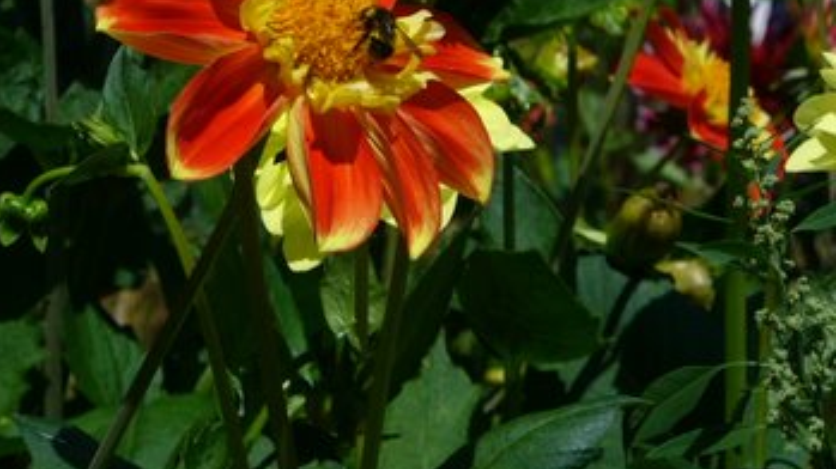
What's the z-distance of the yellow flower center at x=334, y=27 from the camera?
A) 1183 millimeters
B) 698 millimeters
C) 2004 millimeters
B
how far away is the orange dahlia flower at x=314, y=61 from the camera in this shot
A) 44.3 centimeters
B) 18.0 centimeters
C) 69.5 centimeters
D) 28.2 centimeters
C
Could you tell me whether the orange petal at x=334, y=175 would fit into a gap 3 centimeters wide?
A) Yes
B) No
A
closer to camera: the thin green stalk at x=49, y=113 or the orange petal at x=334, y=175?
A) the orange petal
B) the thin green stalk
A
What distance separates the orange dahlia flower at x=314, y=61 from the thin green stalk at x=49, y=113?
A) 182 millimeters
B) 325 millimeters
A
